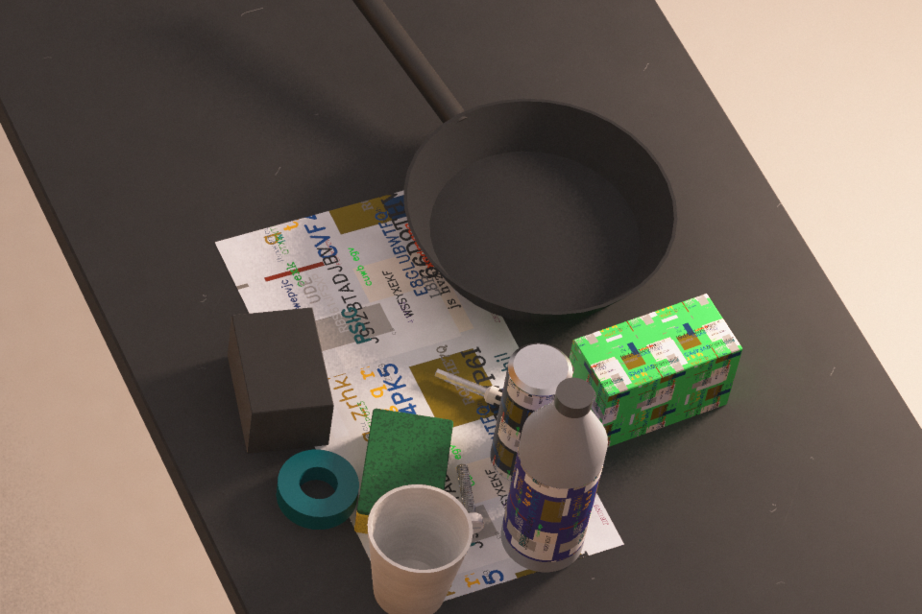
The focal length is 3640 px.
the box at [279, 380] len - 0.1 meters
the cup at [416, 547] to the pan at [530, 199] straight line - 0.4 meters
